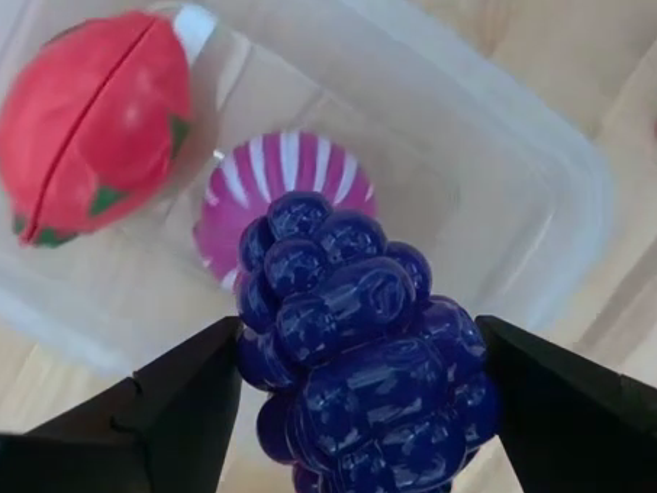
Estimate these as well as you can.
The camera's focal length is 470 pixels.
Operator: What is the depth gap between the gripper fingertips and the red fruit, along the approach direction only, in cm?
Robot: About 3.1 cm
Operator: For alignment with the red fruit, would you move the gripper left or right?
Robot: Left
